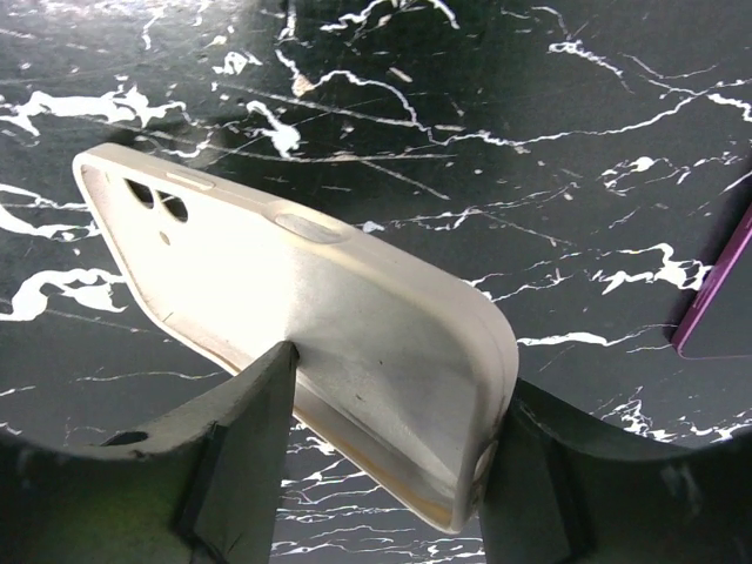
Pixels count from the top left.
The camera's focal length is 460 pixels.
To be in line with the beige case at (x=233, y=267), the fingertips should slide 0.041 m to the left.
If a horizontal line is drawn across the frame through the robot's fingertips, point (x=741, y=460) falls below it.
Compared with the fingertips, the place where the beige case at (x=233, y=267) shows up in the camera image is higher.
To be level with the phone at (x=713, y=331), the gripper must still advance 0.046 m.
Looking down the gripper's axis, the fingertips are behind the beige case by 0.010 m.
